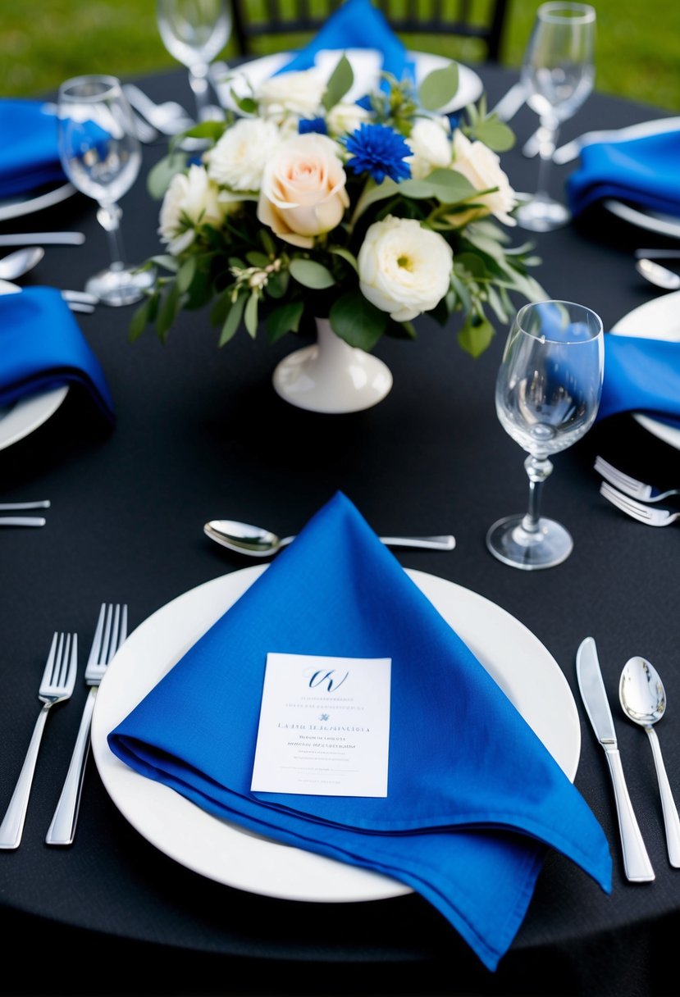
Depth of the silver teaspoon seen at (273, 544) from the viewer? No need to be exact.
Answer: It's 1066 millimetres away.
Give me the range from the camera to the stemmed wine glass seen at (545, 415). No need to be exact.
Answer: Approximately 1011 millimetres.
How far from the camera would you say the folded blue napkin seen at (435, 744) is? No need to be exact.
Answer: About 898 millimetres.
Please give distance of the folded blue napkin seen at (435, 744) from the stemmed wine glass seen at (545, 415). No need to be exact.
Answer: Estimated: 235 millimetres.
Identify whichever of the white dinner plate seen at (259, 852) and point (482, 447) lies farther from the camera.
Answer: The farther one is point (482, 447).
